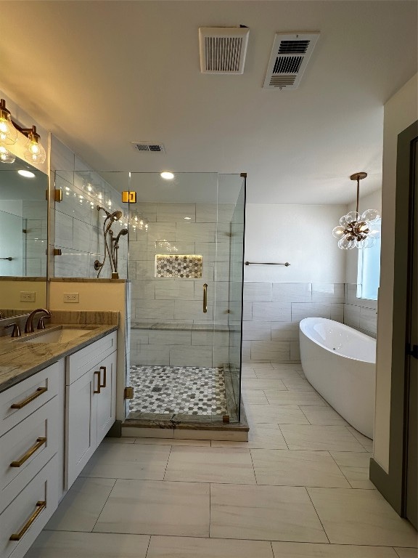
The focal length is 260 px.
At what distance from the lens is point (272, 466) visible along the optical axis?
1884mm

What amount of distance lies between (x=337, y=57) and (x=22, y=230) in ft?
7.46

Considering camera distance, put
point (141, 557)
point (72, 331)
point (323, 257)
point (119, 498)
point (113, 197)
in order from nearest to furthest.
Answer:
point (141, 557), point (119, 498), point (72, 331), point (113, 197), point (323, 257)

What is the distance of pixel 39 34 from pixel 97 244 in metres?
1.95

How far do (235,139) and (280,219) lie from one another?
224 centimetres

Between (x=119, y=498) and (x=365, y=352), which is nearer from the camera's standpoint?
(x=119, y=498)

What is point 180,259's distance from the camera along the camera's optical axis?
3.20 metres

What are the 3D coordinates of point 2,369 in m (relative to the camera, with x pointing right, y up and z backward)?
(-0.87, -0.38, -1.09)

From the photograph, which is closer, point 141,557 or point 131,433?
point 141,557

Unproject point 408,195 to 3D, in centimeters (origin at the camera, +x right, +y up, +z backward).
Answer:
(118, 49, -153)

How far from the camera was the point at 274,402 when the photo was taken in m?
2.85

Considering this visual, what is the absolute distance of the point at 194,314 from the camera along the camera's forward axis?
3.37m

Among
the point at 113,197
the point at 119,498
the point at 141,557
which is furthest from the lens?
the point at 113,197

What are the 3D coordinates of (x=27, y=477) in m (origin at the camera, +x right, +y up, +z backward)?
(-0.77, -0.84, -1.10)

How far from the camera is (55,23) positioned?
48.2 inches

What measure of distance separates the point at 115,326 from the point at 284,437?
5.67 ft

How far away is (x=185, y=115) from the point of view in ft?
6.21

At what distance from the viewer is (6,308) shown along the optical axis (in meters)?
1.80

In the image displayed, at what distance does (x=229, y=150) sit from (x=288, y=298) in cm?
260

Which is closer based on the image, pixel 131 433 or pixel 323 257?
pixel 131 433

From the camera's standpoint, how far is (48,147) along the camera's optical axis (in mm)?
2213

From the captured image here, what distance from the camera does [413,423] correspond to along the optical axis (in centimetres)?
147

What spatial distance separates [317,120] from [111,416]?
2.80 m
